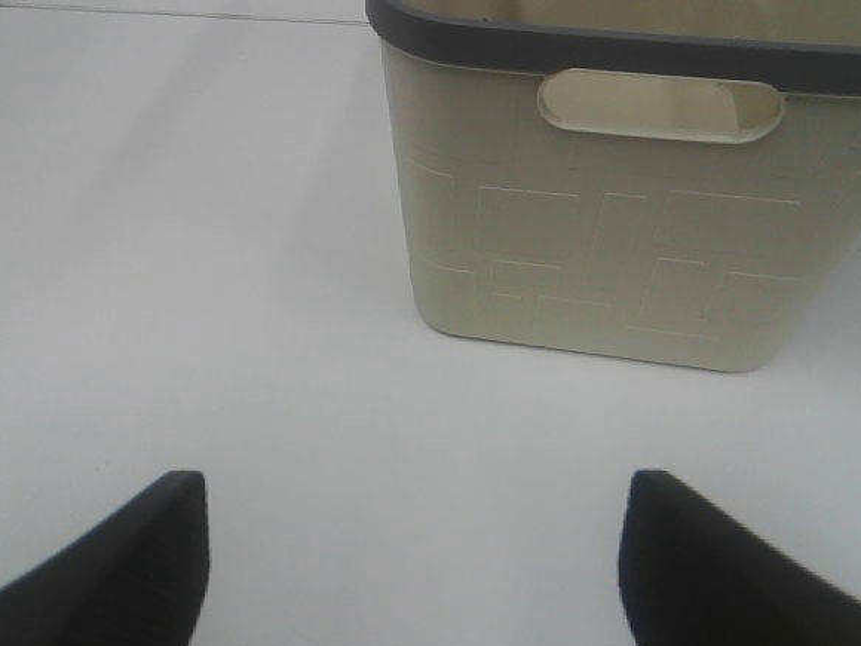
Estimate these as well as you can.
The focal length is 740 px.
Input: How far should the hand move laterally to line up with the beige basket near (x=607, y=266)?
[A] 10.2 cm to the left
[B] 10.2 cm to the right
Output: [B] 10.2 cm to the right
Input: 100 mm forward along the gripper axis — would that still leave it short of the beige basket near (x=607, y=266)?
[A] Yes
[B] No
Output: [A] Yes
